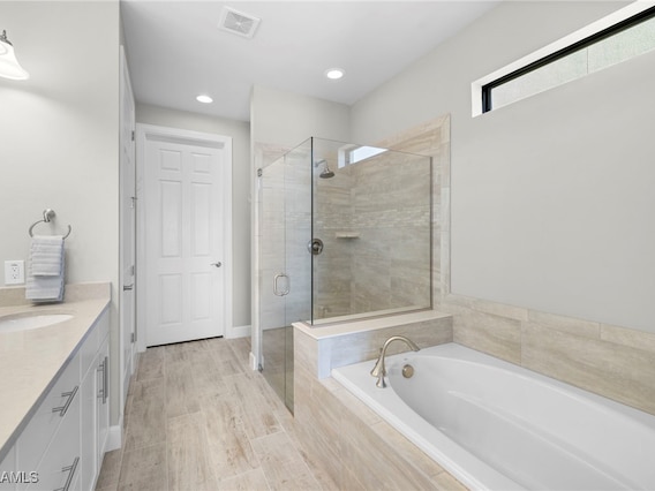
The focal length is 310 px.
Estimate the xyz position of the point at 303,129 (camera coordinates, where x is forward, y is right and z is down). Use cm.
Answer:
(318, -24, -117)

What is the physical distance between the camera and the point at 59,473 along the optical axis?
3.23 feet

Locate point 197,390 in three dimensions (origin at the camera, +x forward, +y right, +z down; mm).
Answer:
(2596, -1069, 1193)

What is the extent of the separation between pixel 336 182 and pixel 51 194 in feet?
5.71

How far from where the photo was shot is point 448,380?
190cm

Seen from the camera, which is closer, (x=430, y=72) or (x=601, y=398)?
(x=601, y=398)

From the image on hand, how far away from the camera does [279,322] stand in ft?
8.59

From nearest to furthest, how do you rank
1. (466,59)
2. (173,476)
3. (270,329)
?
(173,476) < (466,59) < (270,329)

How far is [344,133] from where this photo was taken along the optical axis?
11.4ft

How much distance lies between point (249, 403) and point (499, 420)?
66.9 inches

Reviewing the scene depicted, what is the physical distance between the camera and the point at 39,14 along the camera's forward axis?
171 cm

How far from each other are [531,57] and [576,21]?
231 mm

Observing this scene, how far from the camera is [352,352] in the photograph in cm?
190

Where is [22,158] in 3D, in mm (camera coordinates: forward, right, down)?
(1689, -1636, -467)

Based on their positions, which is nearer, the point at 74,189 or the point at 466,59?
the point at 74,189

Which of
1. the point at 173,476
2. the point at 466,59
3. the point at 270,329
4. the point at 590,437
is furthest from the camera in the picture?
the point at 270,329

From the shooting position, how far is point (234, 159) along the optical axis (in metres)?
3.81

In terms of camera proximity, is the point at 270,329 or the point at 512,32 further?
the point at 270,329

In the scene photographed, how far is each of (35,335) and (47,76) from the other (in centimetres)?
143

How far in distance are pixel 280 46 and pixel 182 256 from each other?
8.13 ft

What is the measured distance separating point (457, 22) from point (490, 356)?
220 centimetres

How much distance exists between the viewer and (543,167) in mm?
1714

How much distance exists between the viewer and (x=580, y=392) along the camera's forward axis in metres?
1.53
